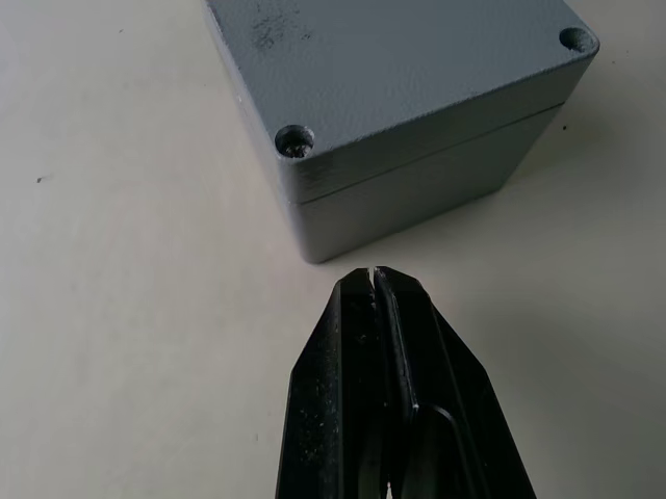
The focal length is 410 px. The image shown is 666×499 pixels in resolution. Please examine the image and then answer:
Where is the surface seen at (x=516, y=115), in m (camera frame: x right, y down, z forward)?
(0.045, -0.033, 0.101)

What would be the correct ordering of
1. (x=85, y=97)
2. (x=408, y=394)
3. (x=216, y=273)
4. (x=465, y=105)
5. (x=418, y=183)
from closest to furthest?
(x=408, y=394) → (x=465, y=105) → (x=418, y=183) → (x=216, y=273) → (x=85, y=97)

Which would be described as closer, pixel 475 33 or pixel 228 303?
pixel 475 33

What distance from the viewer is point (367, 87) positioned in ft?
0.287

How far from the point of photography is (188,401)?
118 mm

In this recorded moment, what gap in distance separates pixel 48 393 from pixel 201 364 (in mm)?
46

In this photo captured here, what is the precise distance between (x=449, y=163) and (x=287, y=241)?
2.24 inches

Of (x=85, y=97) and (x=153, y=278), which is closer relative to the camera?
(x=153, y=278)

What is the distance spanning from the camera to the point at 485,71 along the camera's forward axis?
0.089 m

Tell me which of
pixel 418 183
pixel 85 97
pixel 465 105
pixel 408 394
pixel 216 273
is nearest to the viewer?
pixel 408 394

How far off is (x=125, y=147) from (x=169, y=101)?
0.082 ft

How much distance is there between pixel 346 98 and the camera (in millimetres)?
86

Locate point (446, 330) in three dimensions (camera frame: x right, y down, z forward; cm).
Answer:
(2.0, 1.5, 7.3)

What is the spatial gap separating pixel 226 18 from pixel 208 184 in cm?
6.1

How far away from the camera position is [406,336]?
0.067 meters

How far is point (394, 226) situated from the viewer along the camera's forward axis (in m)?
0.130

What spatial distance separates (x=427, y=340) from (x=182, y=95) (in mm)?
141

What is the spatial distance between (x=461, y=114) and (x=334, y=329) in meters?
0.055

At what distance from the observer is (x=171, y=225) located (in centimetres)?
13.9

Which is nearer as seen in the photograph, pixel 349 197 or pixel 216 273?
pixel 349 197

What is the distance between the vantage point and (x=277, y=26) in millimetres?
95

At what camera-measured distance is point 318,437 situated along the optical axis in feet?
0.179

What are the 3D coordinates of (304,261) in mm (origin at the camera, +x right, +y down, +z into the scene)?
(-9, 4, 133)
